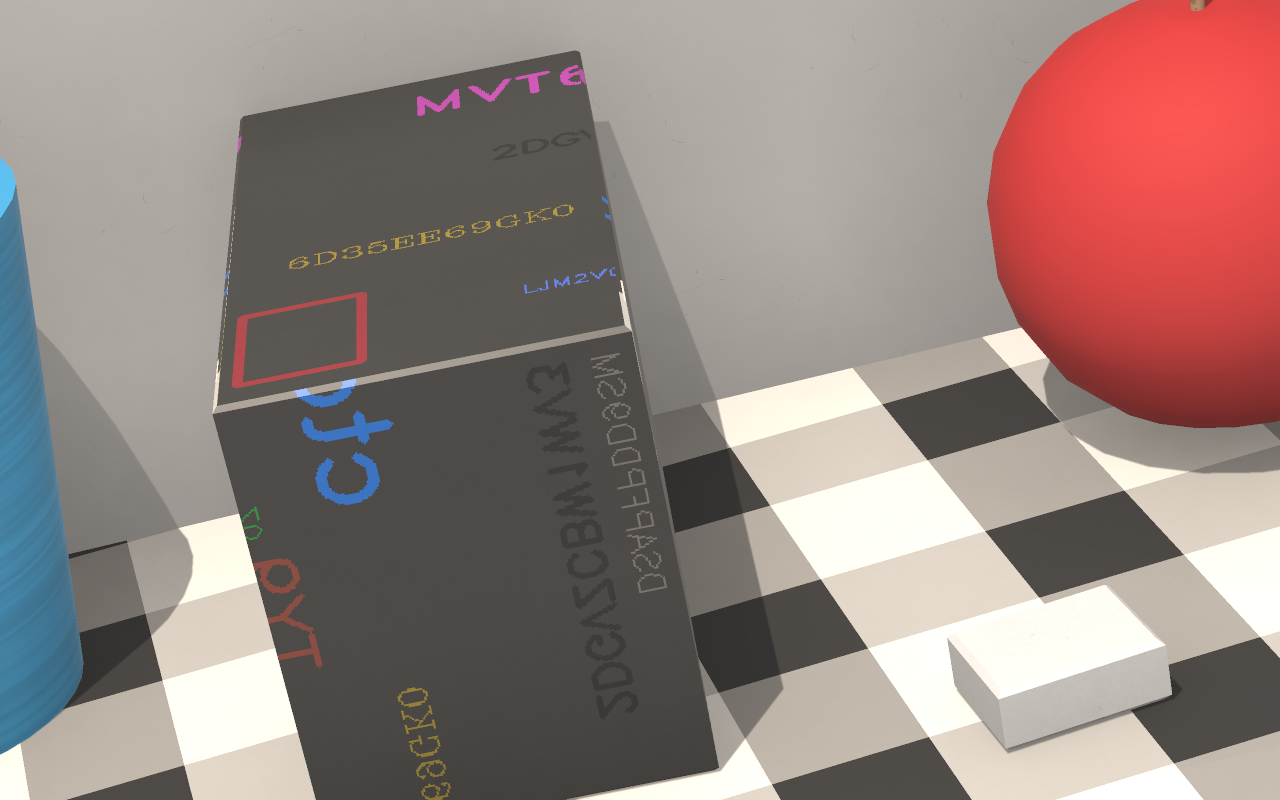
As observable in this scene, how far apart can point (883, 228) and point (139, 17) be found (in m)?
0.146

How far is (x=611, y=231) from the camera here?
50.7cm

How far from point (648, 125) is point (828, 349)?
0.060 meters

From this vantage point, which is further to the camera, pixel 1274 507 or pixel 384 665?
pixel 1274 507

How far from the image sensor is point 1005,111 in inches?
23.97

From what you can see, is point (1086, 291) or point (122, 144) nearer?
point (1086, 291)

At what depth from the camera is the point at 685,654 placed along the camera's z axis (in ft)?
1.632

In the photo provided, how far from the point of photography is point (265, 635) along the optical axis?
1.880 feet

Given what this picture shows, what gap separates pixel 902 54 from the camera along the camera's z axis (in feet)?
1.971

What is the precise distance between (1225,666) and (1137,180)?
8.4 cm

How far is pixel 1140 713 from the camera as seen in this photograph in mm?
501

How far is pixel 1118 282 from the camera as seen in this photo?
54.1cm

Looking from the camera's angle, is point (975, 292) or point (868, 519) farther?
point (975, 292)

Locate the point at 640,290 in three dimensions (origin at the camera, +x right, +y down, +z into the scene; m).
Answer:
(0.000, -0.021, 0.612)

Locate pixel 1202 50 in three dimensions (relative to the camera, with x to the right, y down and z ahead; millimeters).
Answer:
(95, -59, 543)

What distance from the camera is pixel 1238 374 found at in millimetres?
544

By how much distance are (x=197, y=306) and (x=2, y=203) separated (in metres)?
0.074

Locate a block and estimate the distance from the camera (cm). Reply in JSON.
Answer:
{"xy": [1059, 666], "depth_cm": 49.6}
